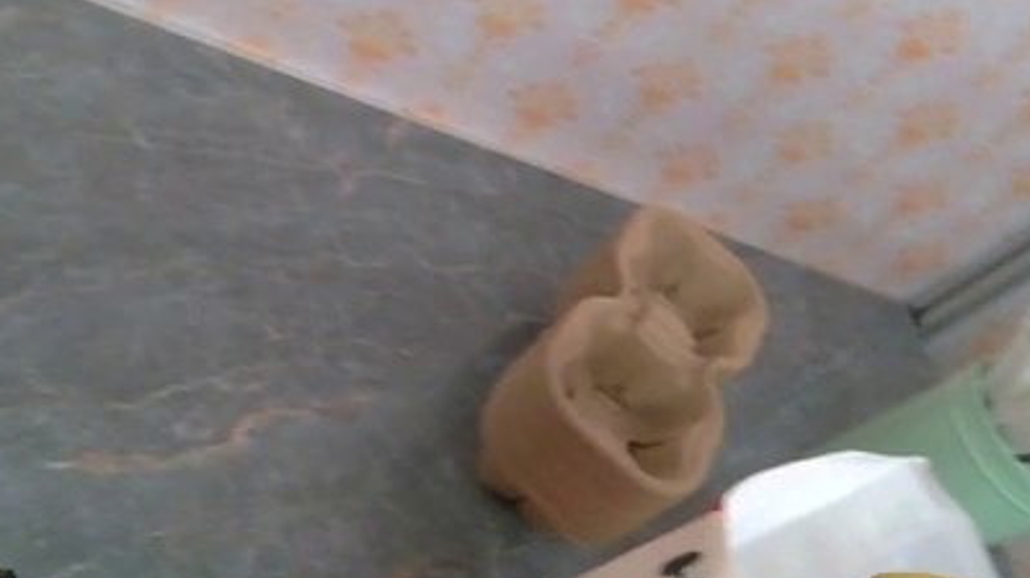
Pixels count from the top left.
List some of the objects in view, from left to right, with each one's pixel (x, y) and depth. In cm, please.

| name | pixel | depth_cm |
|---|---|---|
| brown cardboard cup holder | [613, 416] | 57.3 |
| brown cardboard cup holder | [659, 251] | 64.6 |

